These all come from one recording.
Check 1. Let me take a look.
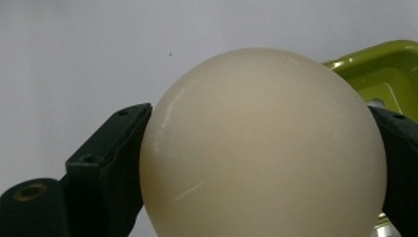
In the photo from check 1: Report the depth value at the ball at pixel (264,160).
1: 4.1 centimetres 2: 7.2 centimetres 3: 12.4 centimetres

2

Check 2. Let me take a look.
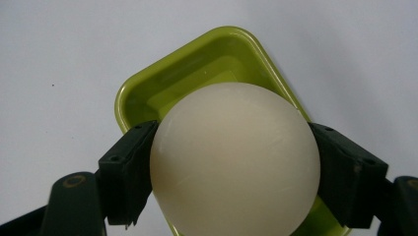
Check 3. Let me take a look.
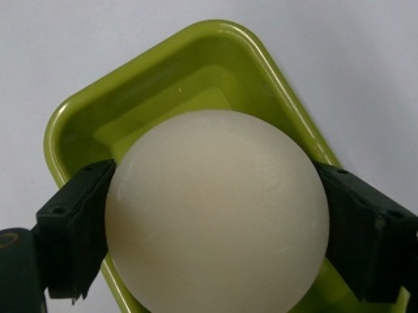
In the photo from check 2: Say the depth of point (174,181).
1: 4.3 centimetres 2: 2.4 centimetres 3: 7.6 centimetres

3

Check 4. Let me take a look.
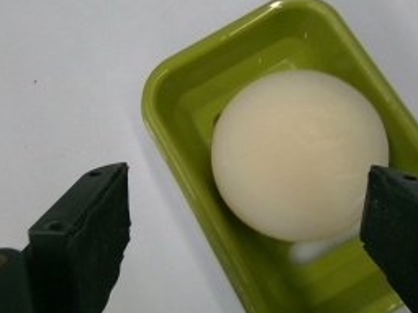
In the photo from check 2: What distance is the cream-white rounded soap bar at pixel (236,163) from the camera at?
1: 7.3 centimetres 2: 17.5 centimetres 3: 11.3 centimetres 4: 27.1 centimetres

1

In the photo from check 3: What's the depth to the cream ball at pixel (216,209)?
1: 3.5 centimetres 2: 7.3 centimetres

2

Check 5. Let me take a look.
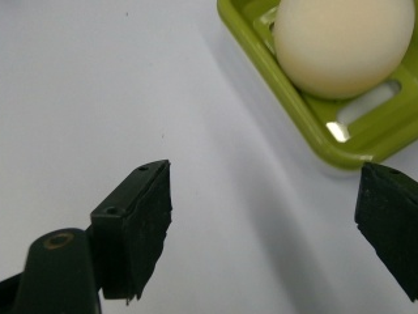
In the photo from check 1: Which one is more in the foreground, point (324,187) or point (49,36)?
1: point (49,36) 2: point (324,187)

2

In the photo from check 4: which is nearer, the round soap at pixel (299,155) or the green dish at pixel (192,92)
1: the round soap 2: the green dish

1

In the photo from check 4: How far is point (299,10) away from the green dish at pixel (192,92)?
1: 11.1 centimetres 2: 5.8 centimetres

2

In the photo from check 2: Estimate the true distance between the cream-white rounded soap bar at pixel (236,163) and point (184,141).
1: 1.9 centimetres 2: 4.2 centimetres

1

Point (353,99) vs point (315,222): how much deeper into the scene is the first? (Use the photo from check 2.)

2.2 centimetres

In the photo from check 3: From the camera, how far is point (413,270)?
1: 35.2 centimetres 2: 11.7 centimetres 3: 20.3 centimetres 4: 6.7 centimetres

4

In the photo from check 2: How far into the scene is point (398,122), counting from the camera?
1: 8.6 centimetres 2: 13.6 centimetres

2

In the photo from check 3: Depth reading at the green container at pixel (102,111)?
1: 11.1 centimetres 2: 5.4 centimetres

1

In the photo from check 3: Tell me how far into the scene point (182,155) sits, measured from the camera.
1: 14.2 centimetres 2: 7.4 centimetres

2

